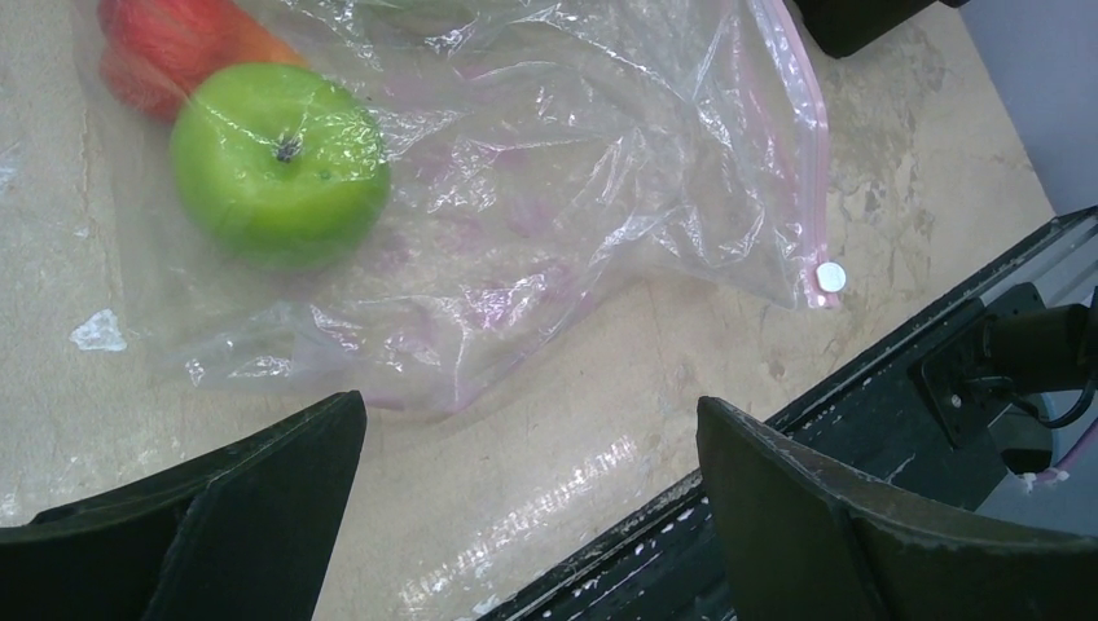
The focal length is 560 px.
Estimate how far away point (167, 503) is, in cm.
7.5
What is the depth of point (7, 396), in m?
0.203
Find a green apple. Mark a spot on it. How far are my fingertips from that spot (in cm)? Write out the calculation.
Where the fingertips would meet: at (528, 405), depth ≈ 14.8 cm
Green apple: at (280, 167), depth ≈ 19.1 cm
Forward = object depth - fingertip depth = 19.1 - 14.8 = 4.3 cm
Right of the fingertips ≈ -8.8 cm
Down from the fingertips ≈ -7.5 cm
Straight-line distance = √(forward² + right² + down²) = √(4.3² + (-8.8)² + (-7.5)²) = 12.3 cm
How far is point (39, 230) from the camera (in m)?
0.217
